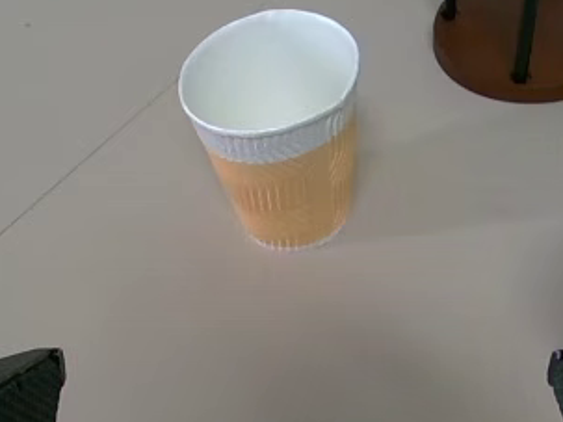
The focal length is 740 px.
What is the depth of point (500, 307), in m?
0.307
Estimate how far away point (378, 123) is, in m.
0.382
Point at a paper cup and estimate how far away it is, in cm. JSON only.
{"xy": [266, 90], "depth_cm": 32.9}
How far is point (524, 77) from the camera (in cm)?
35.9
